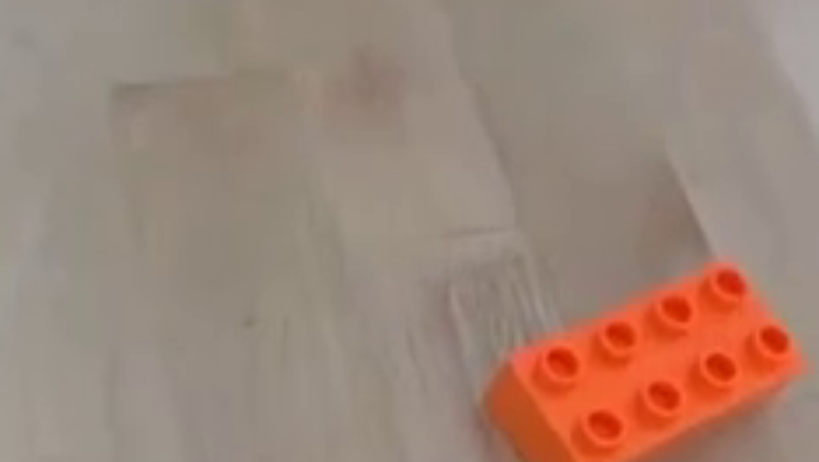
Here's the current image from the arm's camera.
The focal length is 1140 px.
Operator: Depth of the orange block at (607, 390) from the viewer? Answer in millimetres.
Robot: Roughly 237mm.
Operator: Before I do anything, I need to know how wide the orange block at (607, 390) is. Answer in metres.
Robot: Roughly 0.031m.
